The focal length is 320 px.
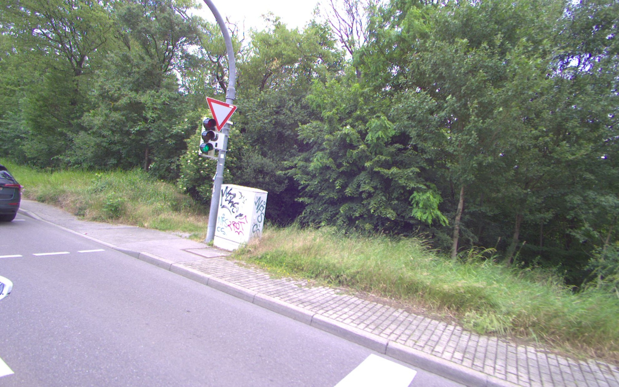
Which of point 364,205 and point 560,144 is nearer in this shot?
point 560,144

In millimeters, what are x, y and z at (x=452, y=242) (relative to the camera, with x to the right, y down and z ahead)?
(3813, 1036, 8551)

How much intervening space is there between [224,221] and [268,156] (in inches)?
236

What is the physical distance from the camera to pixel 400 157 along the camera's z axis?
9.73 m

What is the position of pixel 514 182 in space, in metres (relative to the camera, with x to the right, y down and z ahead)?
(5.47, -0.51, 8.54)

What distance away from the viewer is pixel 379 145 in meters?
10.3

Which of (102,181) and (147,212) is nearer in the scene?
(147,212)

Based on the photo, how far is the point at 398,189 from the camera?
9223 mm

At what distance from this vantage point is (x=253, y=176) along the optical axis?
12504mm

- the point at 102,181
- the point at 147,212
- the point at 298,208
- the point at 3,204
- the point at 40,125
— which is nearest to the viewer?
the point at 3,204

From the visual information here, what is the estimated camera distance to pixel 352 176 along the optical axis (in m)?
11.0

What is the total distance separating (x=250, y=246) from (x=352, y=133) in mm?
4633

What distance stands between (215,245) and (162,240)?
1295 mm

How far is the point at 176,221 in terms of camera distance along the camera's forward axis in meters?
10.3

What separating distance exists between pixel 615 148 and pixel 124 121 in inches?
676

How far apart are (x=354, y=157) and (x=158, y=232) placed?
6.22m

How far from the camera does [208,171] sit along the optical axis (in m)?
11.9

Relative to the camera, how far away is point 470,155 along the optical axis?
8.16m

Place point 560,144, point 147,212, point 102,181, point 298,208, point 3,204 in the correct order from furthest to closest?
point 298,208
point 102,181
point 147,212
point 560,144
point 3,204

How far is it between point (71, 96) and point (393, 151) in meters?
19.6

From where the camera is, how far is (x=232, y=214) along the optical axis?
7.51 metres

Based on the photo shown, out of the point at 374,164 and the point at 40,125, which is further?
the point at 40,125

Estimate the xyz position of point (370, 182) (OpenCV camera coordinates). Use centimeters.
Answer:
(180, -57, 958)
